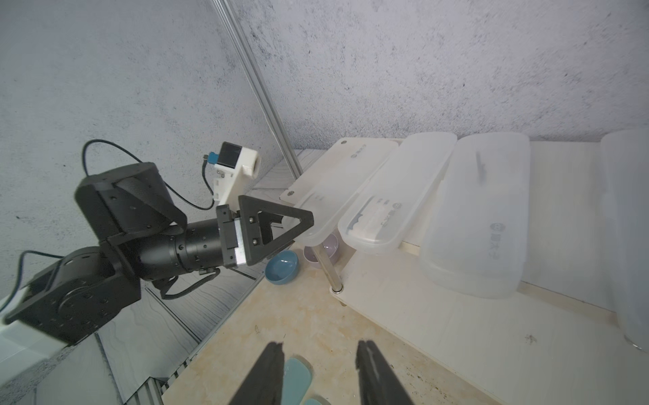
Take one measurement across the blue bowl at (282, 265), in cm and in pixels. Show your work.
Actual span ≈ 11.0 cm
Edge pixels: (267, 279), (297, 257)
Apparent span = √((297 − 267)² + (279 − 257)²) = 37 px
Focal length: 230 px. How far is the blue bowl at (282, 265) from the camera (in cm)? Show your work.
Depth = focal length × actual span / apparent span = 230 × 11.0 / 37 = 68.4 cm
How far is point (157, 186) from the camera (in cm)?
22.9
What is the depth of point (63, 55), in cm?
41.3
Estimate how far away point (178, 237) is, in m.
0.254
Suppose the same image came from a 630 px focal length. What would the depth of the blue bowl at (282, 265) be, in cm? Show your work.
Depth = focal length × actual span / apparent span = 630 × 11.0 / 37 = 187.3 cm
